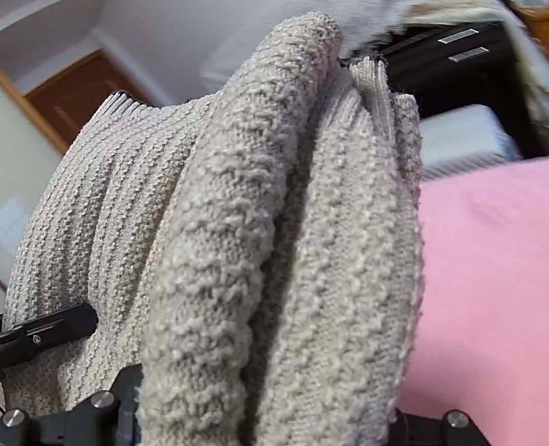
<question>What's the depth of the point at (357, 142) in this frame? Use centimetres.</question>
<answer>About 8.3 centimetres.</answer>
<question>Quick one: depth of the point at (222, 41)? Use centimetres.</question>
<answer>175.9 centimetres from the camera.</answer>
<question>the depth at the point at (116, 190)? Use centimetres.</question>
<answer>Roughly 14.0 centimetres from the viewpoint.</answer>
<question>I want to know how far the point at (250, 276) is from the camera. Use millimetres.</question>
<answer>I'd say 65 millimetres.</answer>
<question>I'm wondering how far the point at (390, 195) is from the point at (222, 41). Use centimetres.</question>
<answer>Approximately 207.8 centimetres.</answer>
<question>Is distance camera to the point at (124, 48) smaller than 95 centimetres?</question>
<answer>No</answer>
